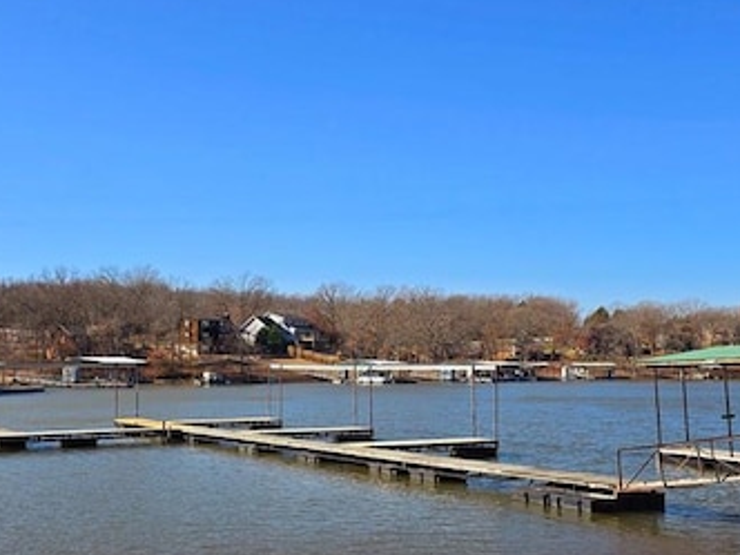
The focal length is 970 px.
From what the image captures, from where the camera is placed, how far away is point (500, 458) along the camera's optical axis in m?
33.6

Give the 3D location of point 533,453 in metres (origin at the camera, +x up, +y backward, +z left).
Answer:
(-6.27, -34.69, -5.73)

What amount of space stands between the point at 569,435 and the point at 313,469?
51.9 ft

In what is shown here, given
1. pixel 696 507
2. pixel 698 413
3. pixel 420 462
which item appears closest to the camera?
pixel 696 507

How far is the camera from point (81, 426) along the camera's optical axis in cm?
4427

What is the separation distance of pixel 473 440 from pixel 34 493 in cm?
1608

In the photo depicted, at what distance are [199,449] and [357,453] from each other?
350 inches

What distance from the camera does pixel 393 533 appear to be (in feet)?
61.3

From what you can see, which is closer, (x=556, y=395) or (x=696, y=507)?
(x=696, y=507)

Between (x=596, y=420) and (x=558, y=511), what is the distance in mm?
31531

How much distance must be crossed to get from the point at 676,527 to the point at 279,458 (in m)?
16.5

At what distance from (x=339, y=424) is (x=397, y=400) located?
30023 millimetres

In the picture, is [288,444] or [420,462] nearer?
[420,462]

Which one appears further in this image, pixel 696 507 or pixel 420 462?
pixel 420 462

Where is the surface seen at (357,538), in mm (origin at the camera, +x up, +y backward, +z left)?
(-4940, -18113, 236)

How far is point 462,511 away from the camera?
71.3ft

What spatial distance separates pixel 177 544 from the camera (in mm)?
17010

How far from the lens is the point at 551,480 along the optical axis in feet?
74.9

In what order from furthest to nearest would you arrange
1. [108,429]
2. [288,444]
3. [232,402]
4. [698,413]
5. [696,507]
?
1. [232,402]
2. [698,413]
3. [108,429]
4. [288,444]
5. [696,507]

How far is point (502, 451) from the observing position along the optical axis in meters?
35.5

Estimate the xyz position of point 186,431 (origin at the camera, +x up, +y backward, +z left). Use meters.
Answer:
(-6.29, -38.66, 7.48)

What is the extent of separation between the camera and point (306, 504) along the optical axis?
22411 millimetres

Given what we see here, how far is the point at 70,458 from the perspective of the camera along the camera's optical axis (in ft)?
107
